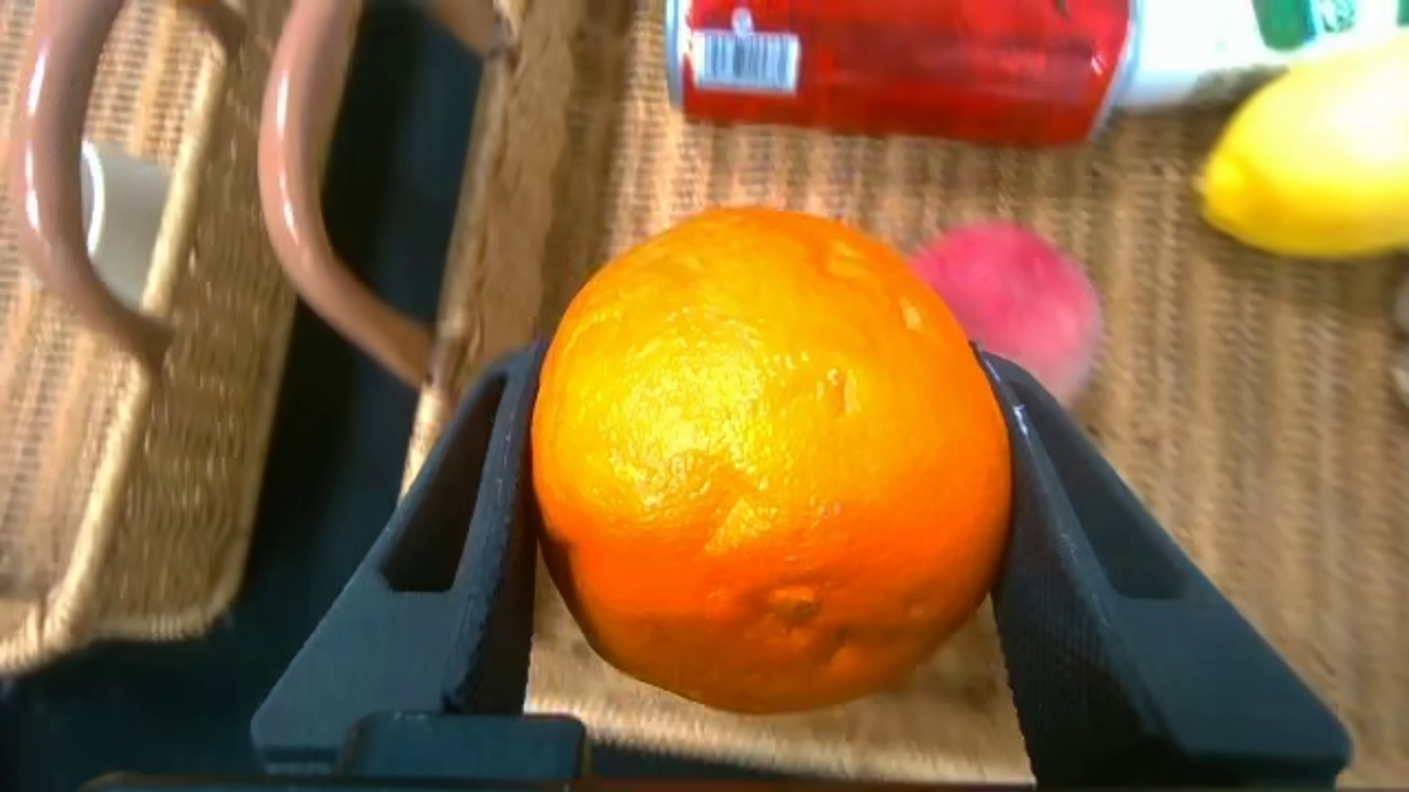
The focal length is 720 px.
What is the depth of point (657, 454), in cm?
7.8
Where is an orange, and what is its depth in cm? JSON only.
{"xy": [771, 452], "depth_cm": 7.6}
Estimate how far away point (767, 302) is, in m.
0.085
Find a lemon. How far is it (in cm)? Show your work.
Location: (1311, 166)
Edges: (1303, 62), (1303, 256)
Size in the image = 256 - 62 = 194 px
Actual size: about 6.1 cm
Distance from the camera = focal length * actual size / size in the image = 720 * 6.1 / 194 = 22.6 cm
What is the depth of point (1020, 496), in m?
0.092
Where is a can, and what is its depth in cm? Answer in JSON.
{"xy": [892, 56], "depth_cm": 23.4}
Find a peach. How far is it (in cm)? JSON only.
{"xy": [1013, 298], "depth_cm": 20.1}
